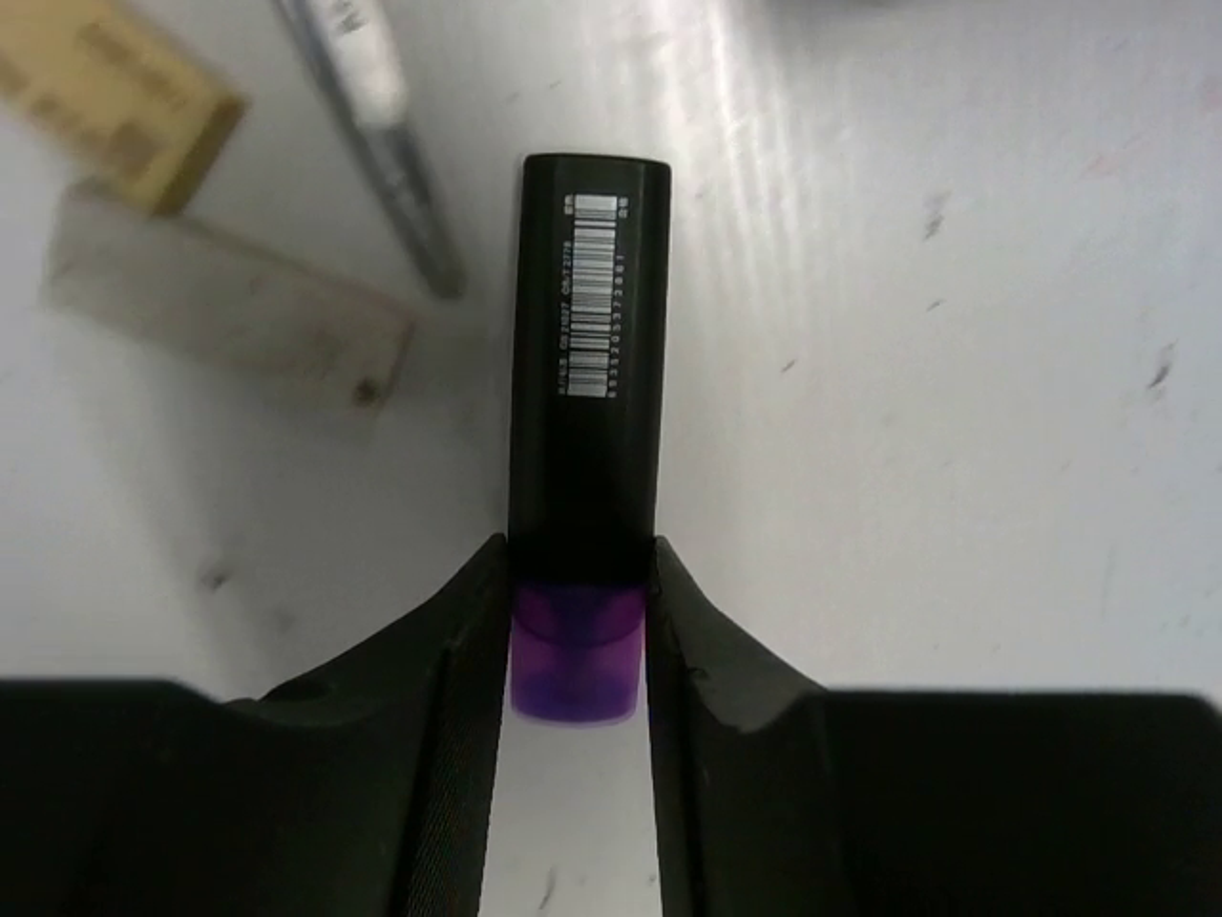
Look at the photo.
What is the maximum extent of the purple marker?
(1) 0.02 m
(2) 0.05 m
(3) 0.10 m
-> (3)
